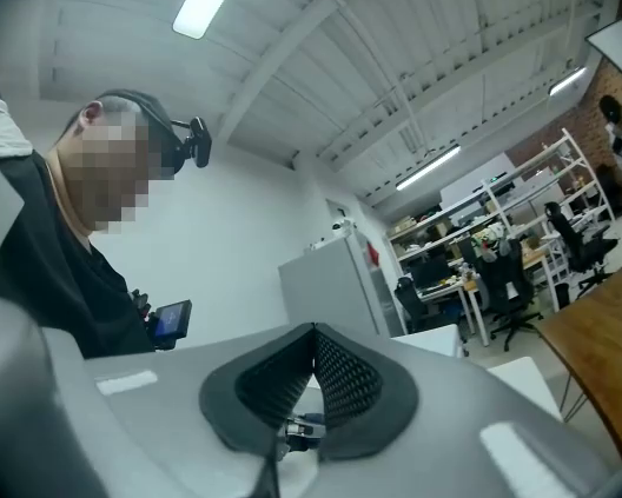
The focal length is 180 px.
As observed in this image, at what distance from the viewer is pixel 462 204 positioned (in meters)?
2.248

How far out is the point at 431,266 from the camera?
2417 mm

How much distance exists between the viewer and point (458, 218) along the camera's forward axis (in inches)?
126.13

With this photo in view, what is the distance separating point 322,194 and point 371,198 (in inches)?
82.63

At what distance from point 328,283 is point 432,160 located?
2.502m

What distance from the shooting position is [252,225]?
4.207 feet

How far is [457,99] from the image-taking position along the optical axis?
4.730ft

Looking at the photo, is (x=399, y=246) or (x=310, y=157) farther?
(x=399, y=246)

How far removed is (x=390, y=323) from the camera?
0.828 m

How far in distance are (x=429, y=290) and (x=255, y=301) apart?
8.172ft

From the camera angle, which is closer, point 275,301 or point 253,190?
point 275,301

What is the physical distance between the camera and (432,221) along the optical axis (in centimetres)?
268.0

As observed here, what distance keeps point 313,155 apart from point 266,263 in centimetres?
152.8

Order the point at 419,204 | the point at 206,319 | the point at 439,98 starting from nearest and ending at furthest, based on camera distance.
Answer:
the point at 206,319 < the point at 439,98 < the point at 419,204

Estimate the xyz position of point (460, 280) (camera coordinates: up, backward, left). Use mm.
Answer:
(-478, -2034, -2084)

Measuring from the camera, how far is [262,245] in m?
1.275

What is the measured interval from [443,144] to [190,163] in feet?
11.858

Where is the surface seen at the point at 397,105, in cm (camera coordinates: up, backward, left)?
(164.2, -154.4, -97.9)

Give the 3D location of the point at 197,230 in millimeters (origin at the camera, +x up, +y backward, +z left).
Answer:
(107, -979, 688)

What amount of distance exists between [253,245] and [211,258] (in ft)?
1.039

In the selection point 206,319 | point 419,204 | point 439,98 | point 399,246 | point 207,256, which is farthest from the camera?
point 419,204

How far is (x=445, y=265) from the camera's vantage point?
2276 millimetres

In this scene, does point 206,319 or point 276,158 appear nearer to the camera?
point 206,319
